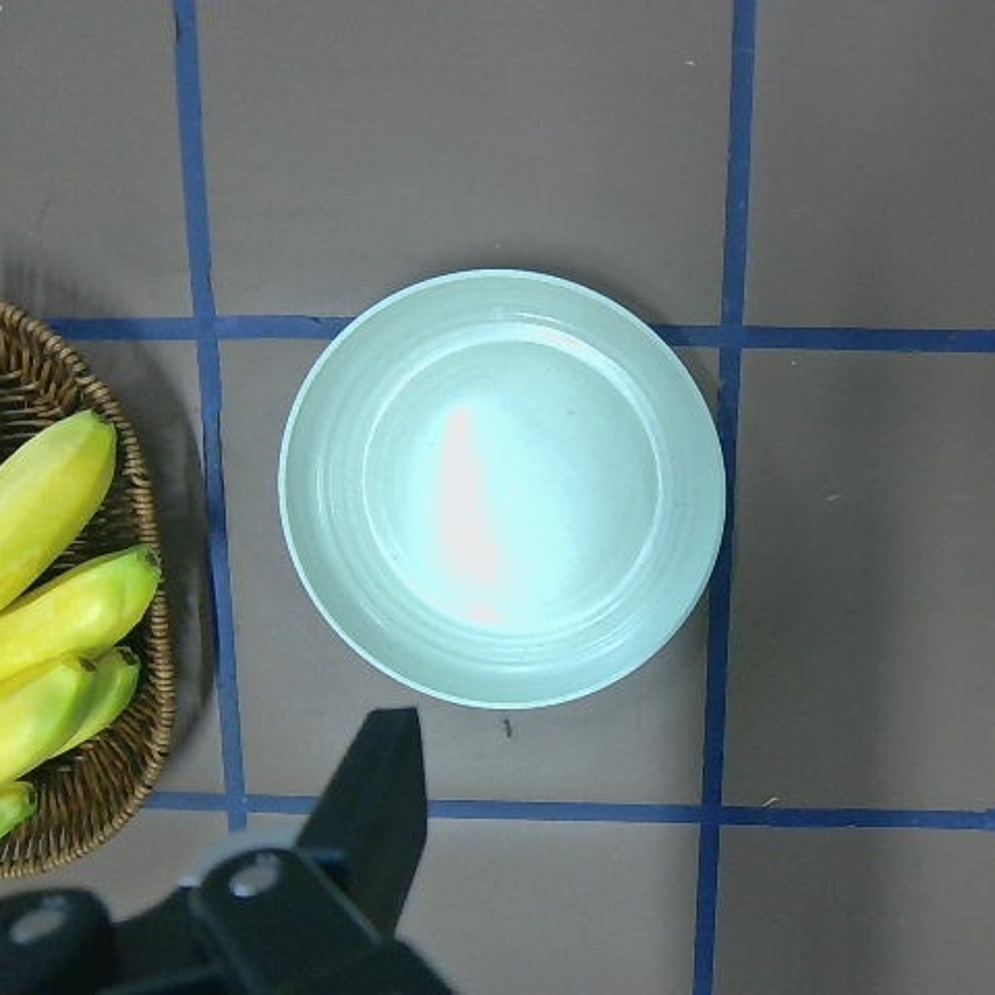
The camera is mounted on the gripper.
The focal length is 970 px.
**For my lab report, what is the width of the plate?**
Approximately 196 millimeters.

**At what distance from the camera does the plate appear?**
Roughly 445 millimeters.

